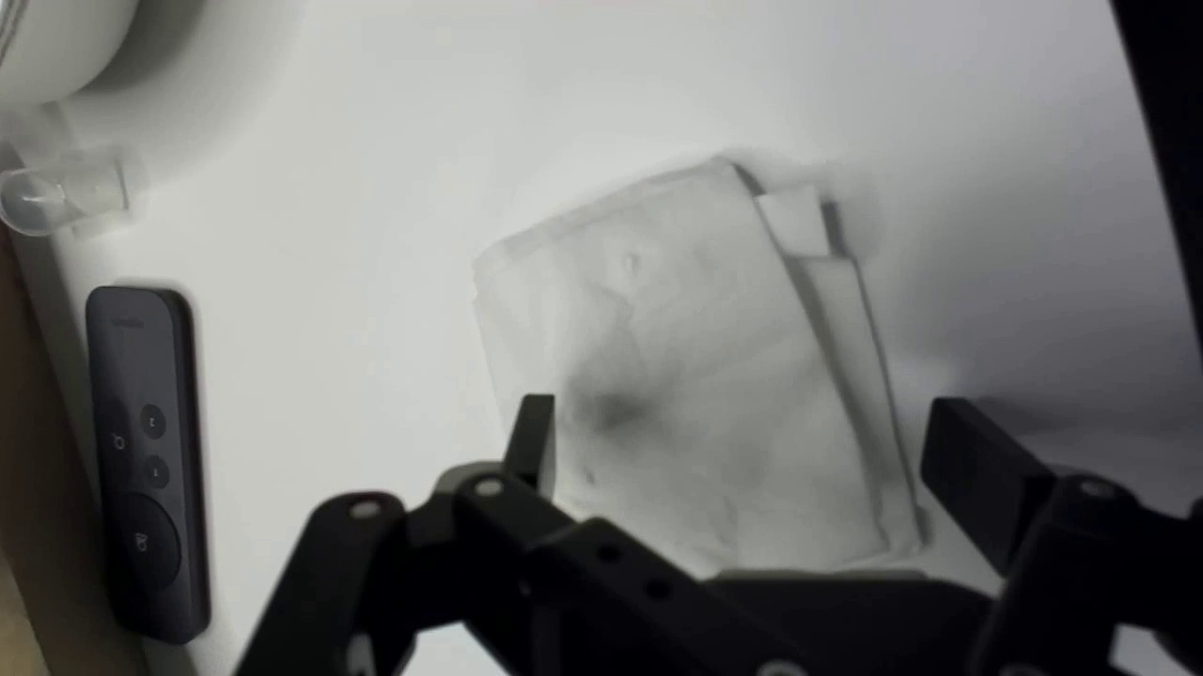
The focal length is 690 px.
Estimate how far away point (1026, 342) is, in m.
0.166
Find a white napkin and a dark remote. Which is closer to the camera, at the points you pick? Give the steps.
White napkin: at (695, 376), depth ≈ 17.0 cm
Dark remote: at (145, 459), depth ≈ 26.6 cm
Compare the depths: 17.0 < 26.6
Closer: white napkin
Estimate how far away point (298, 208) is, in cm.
23.3
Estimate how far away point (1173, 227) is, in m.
0.152
